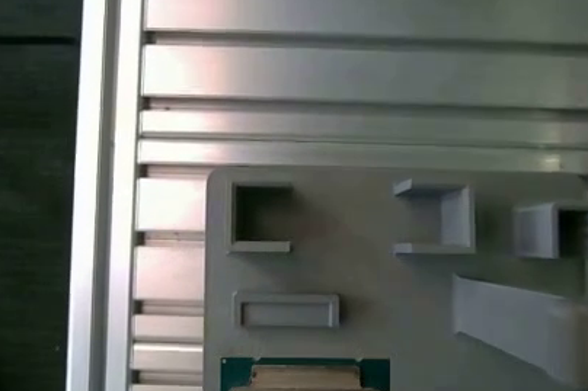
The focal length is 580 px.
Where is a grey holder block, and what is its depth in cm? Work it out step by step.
Position in the image: (587, 345)
Edges: (545, 371), (557, 295)
Span in pixels = √((557 - 545)² + (371 - 295)²) = 77 px
Physical span ≈ 2.7 cm
Depth = focal length × physical span / span in pixels = 580 × 2.7 / 77 = 20.3 cm
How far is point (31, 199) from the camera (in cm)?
119.4
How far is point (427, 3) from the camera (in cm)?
34.5
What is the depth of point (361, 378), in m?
0.167
